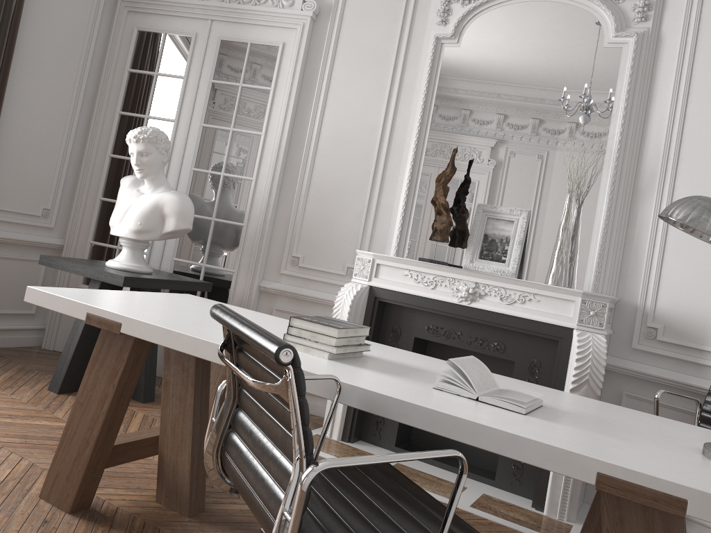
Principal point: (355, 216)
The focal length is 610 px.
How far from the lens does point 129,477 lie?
2.60m

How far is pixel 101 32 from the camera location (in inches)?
187

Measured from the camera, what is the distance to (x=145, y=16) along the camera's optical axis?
4.70 m

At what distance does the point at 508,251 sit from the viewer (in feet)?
12.2

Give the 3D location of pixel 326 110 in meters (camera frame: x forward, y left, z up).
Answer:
(4.38, 0.21, 0.76)

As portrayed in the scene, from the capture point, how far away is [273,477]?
1.19 metres

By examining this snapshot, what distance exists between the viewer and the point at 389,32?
435 centimetres

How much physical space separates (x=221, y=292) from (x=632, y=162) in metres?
2.79

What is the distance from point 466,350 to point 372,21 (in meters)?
2.37

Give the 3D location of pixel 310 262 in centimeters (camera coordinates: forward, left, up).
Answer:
(429, 32, -32)

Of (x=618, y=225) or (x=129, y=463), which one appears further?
(x=618, y=225)

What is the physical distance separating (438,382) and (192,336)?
0.78 metres

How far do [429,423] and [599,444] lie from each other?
1.37ft

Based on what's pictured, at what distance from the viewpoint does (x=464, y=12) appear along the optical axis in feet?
13.4

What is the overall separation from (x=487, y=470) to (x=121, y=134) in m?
3.46

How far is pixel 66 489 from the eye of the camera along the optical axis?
2.22 metres

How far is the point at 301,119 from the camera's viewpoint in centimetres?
441

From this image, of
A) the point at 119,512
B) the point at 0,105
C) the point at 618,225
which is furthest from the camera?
the point at 0,105

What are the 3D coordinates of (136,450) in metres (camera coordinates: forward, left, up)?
(2.45, 0.88, -0.94)

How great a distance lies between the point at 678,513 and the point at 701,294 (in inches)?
87.6

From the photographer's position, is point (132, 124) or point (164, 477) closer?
point (164, 477)

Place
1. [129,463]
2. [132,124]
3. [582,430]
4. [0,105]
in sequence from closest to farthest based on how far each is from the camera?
[582,430], [129,463], [0,105], [132,124]

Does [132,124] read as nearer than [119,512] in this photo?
No
